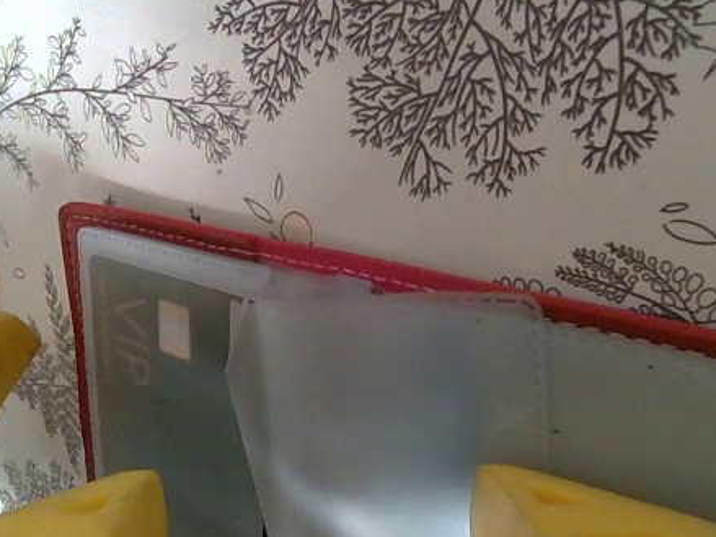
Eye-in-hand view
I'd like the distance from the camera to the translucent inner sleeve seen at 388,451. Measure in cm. ~10.0 cm
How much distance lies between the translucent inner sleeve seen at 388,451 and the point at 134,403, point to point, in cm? ~6.4 cm
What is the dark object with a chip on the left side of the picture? It is a dark card marked VIP, tucked in a clear sleeve.
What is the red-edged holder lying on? A pale surface with a plant pattern
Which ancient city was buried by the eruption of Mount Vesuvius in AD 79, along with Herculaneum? Pompeii
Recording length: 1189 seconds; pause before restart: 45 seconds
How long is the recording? 1189 seconds
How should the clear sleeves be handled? Gently, without pulling or creasing them
